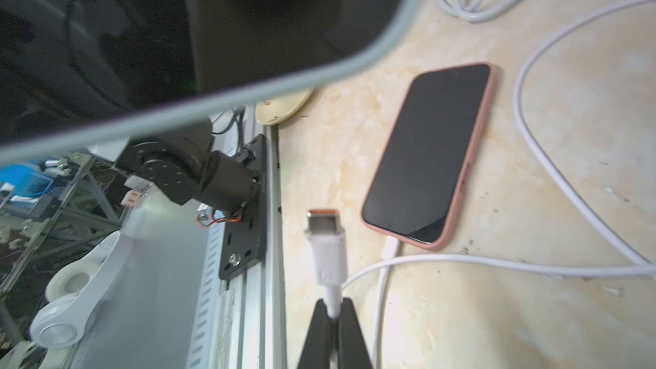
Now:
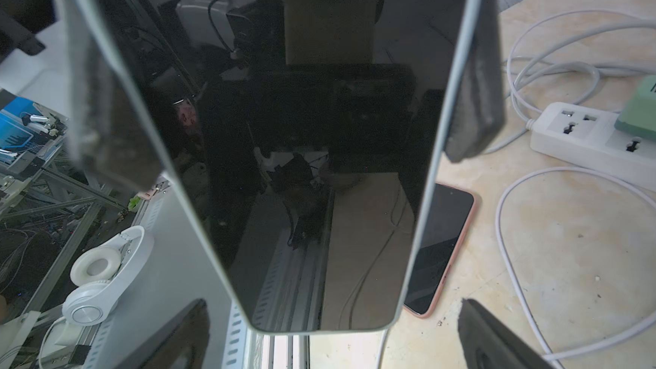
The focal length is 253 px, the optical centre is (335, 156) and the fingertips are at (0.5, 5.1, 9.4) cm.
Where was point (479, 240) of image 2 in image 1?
[509, 120]
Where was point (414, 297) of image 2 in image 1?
[421, 224]
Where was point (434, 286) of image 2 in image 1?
[448, 200]
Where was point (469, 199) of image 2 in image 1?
[485, 73]
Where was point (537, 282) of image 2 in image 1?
[622, 146]
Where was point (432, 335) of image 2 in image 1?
[454, 272]
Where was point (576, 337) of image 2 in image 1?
out of view
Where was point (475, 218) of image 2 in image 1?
[496, 95]
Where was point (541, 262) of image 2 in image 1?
[624, 115]
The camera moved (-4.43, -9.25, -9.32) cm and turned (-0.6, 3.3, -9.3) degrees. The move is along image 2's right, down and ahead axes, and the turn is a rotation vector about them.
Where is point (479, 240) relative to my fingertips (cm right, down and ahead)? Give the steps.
Match in image 1: (509, 120)
Lens distortion: small, but non-square pixels can throw off triangulation
Estimated depth ≈ 28.1 cm
Right of the camera ≈ 16.0 cm
Down from the camera ≈ 8.6 cm
From the fingertips = (right, down, depth) - fingertips = (16.0, 8.6, 28.1) - (0.5, 5.1, 9.4) = (15.5, 3.5, 18.7) cm
Between the fingers? no
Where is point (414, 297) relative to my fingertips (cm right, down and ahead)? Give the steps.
Match in image 1: (421, 224)
Lens distortion: small, but non-square pixels can throw off triangulation
Estimated depth ≈ 27.3 cm
Right of the camera ≈ 8.5 cm
Down from the camera ≈ 14.1 cm
From the fingertips = (right, down, depth) - fingertips = (8.5, 14.1, 27.3) - (0.5, 5.1, 9.4) = (8.0, 9.0, 17.9) cm
Between the fingers? no
